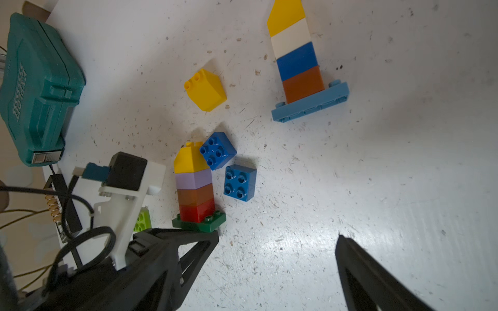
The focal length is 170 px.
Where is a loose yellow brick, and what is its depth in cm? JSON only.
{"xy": [206, 90], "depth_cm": 20.0}
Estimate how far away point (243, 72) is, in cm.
20.7
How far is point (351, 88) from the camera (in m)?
0.162
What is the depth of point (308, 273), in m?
0.192
